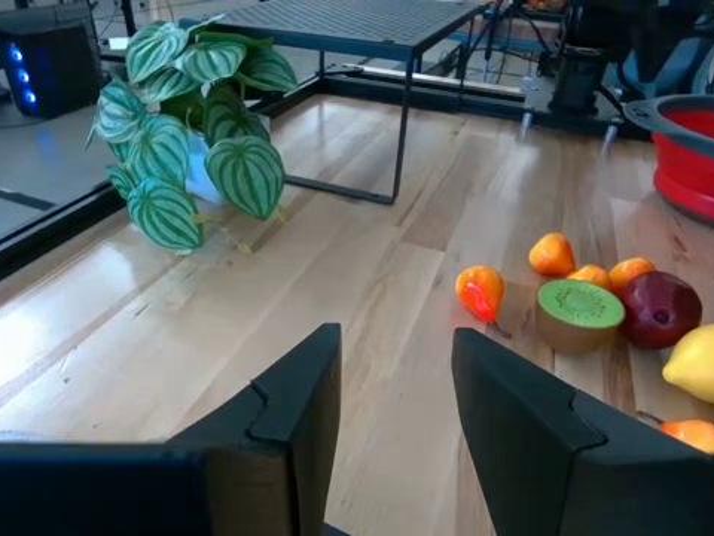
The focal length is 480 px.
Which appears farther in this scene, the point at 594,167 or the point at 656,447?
the point at 594,167

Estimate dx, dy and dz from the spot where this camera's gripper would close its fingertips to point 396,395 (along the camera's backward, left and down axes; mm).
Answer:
(-156, -12, 50)

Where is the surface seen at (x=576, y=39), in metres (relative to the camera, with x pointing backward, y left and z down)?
(-0.602, -0.275, -0.286)

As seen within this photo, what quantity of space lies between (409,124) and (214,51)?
0.339 meters

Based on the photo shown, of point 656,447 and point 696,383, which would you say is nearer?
point 656,447

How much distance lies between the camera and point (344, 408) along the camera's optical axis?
25.6cm

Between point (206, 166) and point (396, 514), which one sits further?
point (206, 166)

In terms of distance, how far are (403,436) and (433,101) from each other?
584 mm

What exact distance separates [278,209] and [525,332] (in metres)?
0.237

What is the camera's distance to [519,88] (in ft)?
2.481

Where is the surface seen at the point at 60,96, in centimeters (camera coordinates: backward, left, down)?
(-314.3, 195.1, -112.8)

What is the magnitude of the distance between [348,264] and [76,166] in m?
2.680

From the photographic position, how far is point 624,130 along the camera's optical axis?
64.4 cm

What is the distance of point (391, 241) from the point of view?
0.399 meters

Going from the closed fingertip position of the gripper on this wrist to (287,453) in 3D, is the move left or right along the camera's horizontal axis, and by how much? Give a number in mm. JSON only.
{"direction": "left", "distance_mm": 18}

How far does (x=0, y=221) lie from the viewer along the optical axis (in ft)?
6.689

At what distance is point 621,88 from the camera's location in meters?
0.685

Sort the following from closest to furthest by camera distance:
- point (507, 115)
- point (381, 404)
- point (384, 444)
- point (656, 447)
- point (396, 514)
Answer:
point (656, 447) → point (396, 514) → point (384, 444) → point (381, 404) → point (507, 115)

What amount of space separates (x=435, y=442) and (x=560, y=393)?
18.2 cm

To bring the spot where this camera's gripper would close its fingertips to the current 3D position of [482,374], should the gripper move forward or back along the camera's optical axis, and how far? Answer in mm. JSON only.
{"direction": "back", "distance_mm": 23}

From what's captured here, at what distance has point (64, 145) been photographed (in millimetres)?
2758

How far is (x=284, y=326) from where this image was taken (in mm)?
307

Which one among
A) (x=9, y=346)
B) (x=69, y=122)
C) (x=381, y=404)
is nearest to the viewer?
(x=381, y=404)

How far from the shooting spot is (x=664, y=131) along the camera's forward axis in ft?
1.395

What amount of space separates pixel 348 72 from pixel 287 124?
20.9 cm

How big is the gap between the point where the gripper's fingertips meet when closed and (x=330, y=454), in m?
0.028

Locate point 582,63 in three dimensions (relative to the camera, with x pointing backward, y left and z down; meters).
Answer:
(-0.618, -0.290, -0.263)
